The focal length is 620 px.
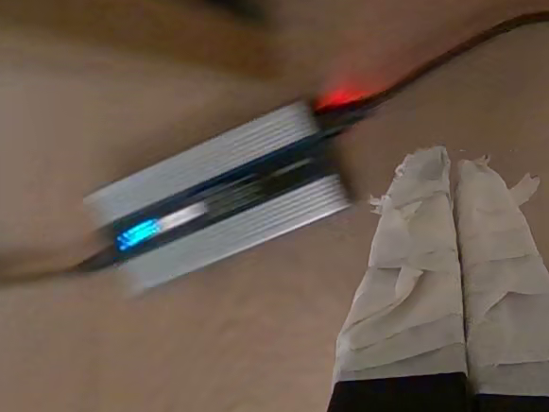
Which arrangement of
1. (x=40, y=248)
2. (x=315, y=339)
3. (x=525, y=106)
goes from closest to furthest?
(x=525, y=106) < (x=315, y=339) < (x=40, y=248)

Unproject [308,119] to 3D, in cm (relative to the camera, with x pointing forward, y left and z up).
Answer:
(52.5, -3.0, 7.4)

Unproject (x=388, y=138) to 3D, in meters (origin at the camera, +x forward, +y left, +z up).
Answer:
(0.558, -0.106, 0.063)

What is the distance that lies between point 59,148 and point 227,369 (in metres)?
0.27

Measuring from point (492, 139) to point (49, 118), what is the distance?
0.43 m

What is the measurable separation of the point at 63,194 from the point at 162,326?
16.4cm

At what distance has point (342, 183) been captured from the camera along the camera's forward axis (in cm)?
57.6

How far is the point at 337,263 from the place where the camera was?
1.929 ft

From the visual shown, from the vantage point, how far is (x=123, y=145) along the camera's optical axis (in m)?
0.63

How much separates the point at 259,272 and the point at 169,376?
0.15 m

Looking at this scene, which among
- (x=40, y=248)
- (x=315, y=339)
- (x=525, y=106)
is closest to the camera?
(x=525, y=106)

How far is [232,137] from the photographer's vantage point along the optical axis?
54.6cm

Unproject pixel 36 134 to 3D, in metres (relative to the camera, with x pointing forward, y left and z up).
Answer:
(0.653, 0.229, 0.071)

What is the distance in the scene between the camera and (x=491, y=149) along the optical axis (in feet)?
1.75

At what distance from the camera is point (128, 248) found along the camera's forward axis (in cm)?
58.3

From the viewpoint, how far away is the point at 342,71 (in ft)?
1.84

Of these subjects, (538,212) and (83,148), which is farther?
(83,148)

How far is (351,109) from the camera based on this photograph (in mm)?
527

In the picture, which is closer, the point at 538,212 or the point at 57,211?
the point at 538,212

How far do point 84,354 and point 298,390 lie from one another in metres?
0.23

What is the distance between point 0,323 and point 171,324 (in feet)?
0.61

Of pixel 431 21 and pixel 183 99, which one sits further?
pixel 183 99

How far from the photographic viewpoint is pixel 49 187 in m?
0.66
